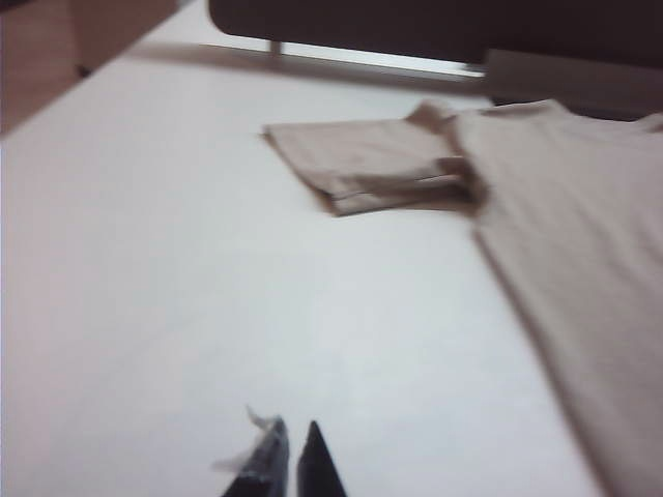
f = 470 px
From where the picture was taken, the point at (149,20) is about 177 cm away.
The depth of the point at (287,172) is 44 cm.
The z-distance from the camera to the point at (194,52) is 69 cm.
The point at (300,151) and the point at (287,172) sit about 5 cm from each other.
